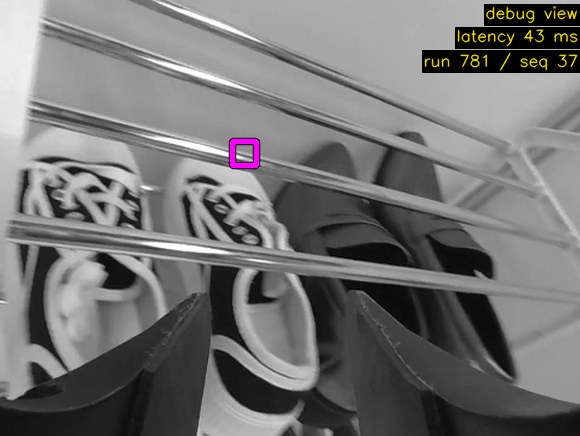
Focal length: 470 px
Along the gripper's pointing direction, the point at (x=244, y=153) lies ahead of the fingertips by 10.2 cm.
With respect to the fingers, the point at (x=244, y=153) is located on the left.
